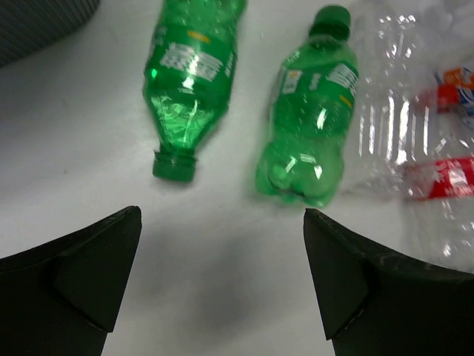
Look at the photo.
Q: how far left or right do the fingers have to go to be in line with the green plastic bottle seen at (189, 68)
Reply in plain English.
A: Just about 20 millimetres to the left.
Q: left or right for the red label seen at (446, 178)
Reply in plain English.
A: Right for the red label seen at (446, 178).
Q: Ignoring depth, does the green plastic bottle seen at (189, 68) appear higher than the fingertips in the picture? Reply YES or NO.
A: YES.
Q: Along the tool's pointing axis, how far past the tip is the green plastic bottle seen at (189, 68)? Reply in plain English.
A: That'd be 82 millimetres.
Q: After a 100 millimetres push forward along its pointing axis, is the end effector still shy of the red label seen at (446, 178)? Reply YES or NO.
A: NO
